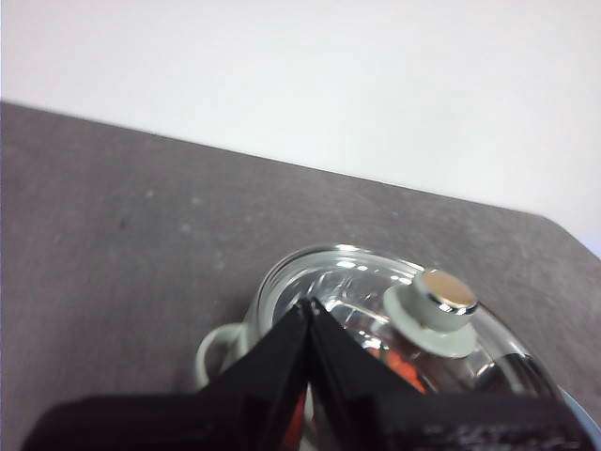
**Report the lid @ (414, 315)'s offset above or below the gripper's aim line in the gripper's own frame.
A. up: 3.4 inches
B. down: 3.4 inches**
B.

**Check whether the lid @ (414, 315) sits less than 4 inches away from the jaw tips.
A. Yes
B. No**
B.

